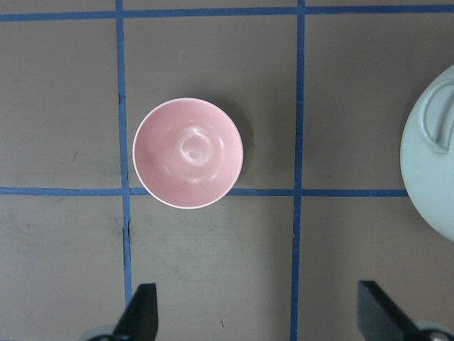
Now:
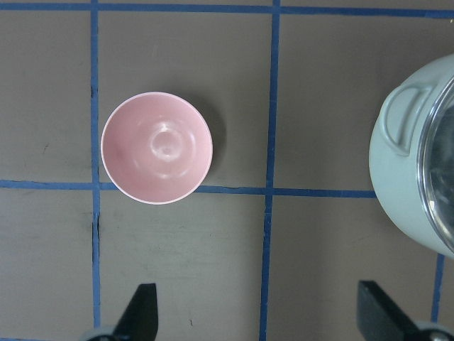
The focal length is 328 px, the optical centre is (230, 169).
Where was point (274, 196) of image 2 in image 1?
[302, 197]
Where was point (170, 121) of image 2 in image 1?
[199, 126]
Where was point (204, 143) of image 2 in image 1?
[234, 147]
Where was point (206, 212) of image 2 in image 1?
[235, 214]
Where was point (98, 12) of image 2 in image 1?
[124, 19]
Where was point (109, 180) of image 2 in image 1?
[139, 186]
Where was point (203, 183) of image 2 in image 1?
[232, 187]
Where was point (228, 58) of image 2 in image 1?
[254, 61]
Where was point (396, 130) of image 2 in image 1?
[433, 127]
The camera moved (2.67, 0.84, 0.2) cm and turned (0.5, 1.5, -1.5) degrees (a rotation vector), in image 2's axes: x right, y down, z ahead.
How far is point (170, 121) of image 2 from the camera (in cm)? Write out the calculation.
Same point in image 1: (199, 126)
Lens distortion: small
Without the rotation = (199, 126) rotated by (-0.5, -1.5, 1.5) degrees = (191, 128)
Shift in x = 191 - 170 = 21 px
Pixels from centre = 191 - 230 = -39 px
Depth = (focal length * move right - pixels from centre * move ahead) / shift = (328 * 2.67 - (-39) * 0.2) / 21 = (875.76 - (-7.8)) / 21 = 883.56 / 21 = 42.1 cm
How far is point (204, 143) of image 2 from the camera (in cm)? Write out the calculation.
Same point in image 1: (234, 147)
Lens distortion: small
Without the rotation = (234, 147) rotated by (-0.5, -1.5, 1.5) degrees = (226, 150)
Shift in x = 226 - 204 = 22 px
Pixels from centre = 226 - 230 = -4 px
Depth = (focal length * move right - pixels from centre * move ahead) / shift = (328 * 2.67 - (-4) * 0.2) / 22 = (875.76 - (-0.8)) / 22 = 876.56 / 22 = 39.8 cm
